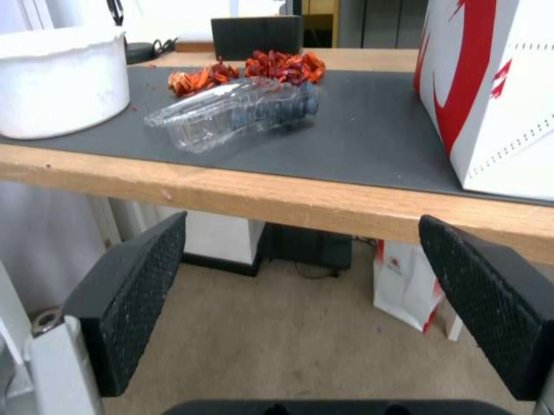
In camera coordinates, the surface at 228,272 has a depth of 1.332 metres.
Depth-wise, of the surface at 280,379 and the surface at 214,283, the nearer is the surface at 280,379.
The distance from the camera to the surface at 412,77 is 0.552 metres.
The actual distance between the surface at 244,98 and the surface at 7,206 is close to 1.060 metres.
